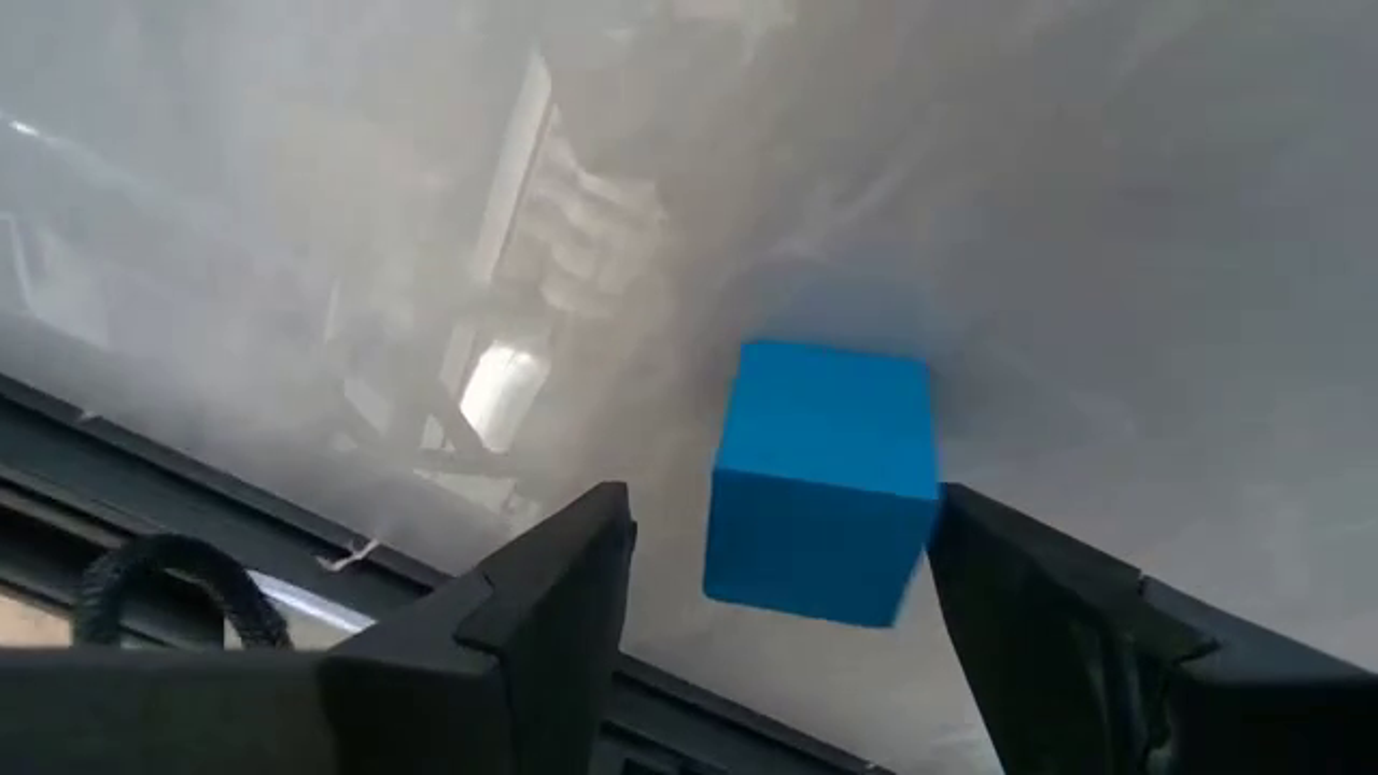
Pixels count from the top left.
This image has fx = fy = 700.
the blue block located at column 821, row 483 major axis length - 4.0 cm
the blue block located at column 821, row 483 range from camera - 8.7 cm
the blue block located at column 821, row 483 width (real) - 2.7 cm
